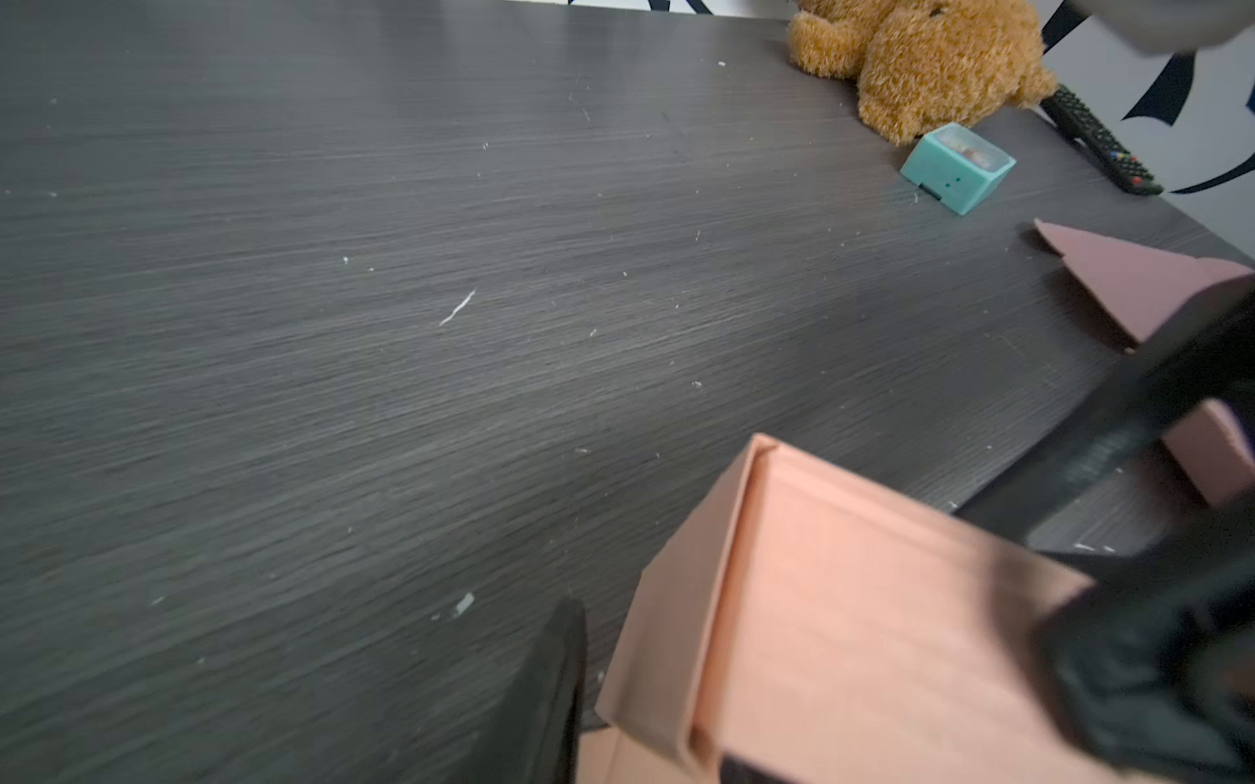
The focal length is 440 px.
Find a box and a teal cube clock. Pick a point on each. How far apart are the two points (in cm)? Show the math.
Box: at (825, 649), depth ≈ 6.2 cm
Teal cube clock: at (956, 164), depth ≈ 32.8 cm
Offset across the image ≈ 27.6 cm
Depth offset = 32.8 - 6.2 = 26.6 cm
Total distance = √(offset across the image² + depth offset²) = √(27.6² + 26.6²) = 38.3 cm
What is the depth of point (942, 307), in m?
0.270
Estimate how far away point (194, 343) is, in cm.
16.6
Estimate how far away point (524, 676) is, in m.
0.071
